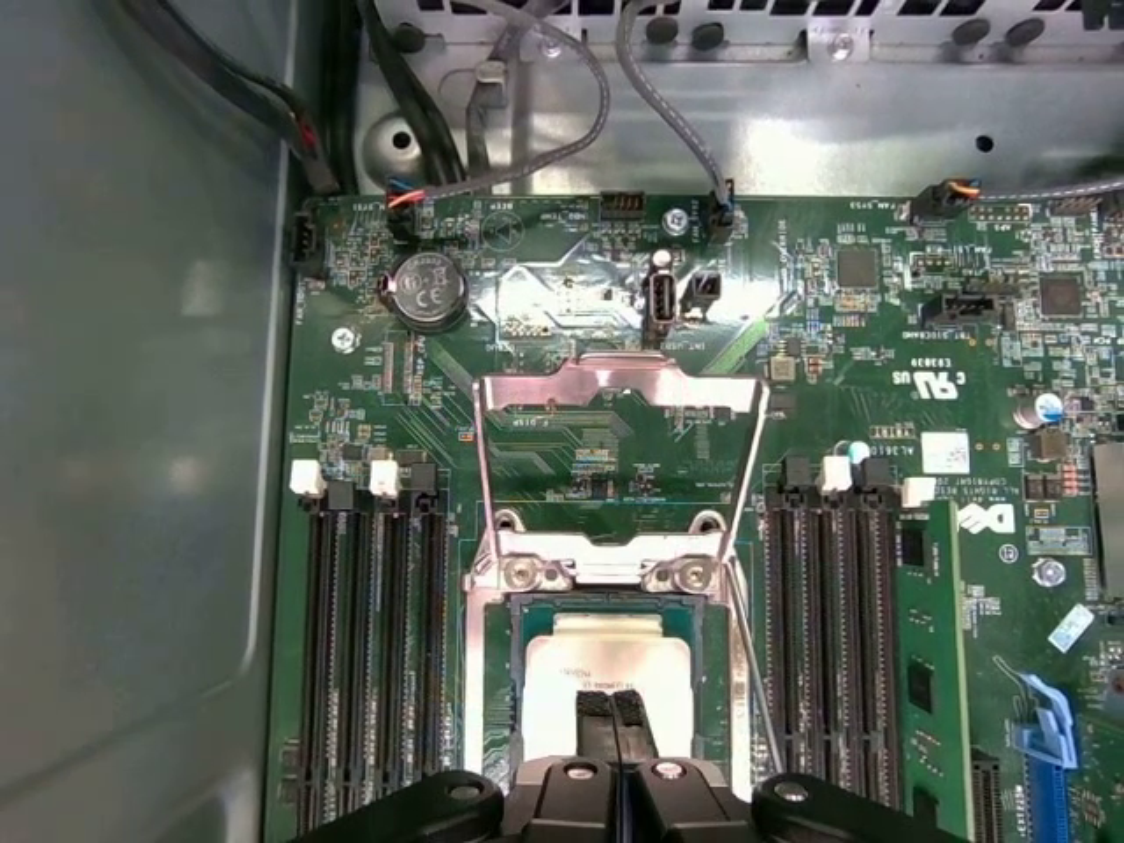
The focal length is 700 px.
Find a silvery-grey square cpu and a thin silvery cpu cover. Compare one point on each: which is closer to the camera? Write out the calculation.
Silvery-grey square cpu: pixel (590, 641), depth ≈ 18.0 cm
Thin silvery cpu cover: pixel (617, 366), depth ≈ 13.9 cm
Comparison: 13.9 < 18.0
Answer: thin silvery cpu cover
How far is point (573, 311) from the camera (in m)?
0.20
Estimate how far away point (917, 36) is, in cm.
21.9
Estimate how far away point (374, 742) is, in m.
0.18
